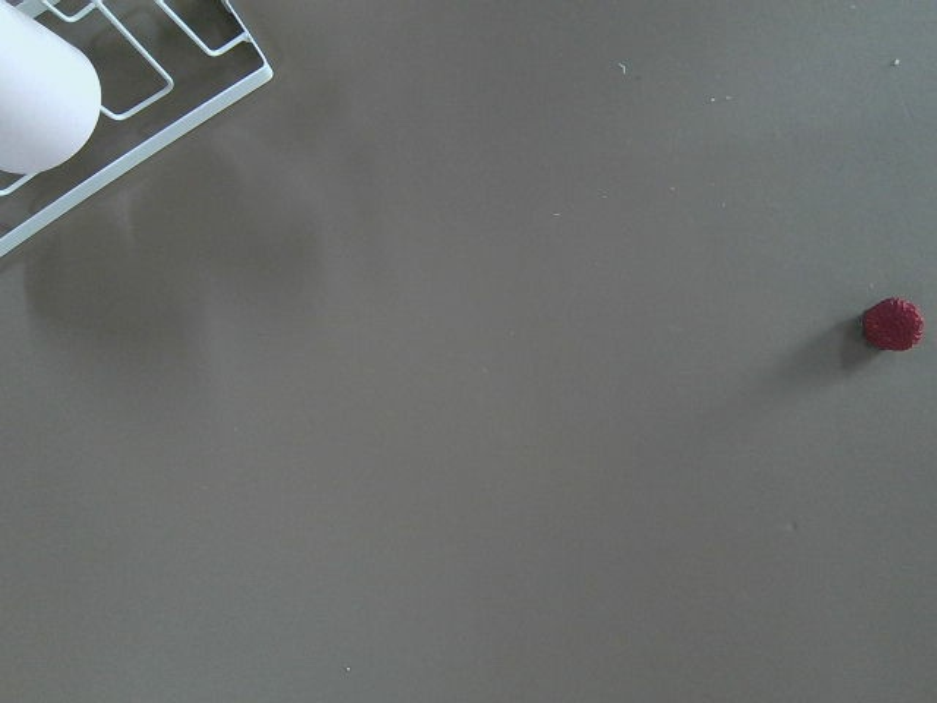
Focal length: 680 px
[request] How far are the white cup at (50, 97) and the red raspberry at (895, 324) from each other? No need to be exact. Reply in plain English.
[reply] Estimated: 18 in.
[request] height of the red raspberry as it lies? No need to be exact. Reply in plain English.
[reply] Its top is 1 in up.
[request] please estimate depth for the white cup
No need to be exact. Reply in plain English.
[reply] I'd say 13 in.
